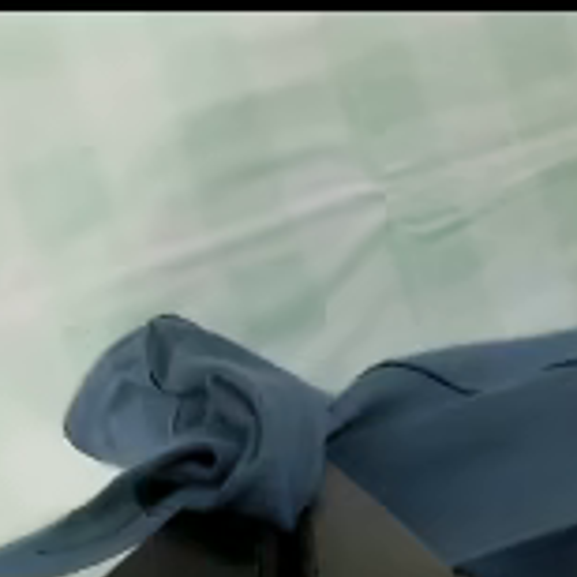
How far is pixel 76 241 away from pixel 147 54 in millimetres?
92

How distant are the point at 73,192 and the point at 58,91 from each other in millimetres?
46

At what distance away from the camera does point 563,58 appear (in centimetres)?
43.2

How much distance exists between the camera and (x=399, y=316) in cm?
41.5

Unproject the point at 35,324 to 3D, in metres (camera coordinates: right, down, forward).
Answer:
(-0.113, 0.016, 0.402)

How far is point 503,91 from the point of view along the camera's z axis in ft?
1.405

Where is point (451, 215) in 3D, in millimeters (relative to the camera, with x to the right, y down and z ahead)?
(76, -34, 421)

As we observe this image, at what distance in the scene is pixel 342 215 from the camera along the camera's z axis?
0.417 meters

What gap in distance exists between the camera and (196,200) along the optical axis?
413 mm

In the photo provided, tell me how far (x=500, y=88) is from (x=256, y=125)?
0.116 m

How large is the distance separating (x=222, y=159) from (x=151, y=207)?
3.9 cm

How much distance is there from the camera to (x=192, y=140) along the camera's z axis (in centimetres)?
41.5

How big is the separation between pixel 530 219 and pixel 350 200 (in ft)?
0.280

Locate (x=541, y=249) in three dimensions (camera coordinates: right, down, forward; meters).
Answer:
(0.119, -0.018, 0.423)

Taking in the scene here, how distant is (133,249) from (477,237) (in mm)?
159

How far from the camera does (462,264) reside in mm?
420

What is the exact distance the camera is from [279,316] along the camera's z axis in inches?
16.18

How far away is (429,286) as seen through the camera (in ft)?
1.369
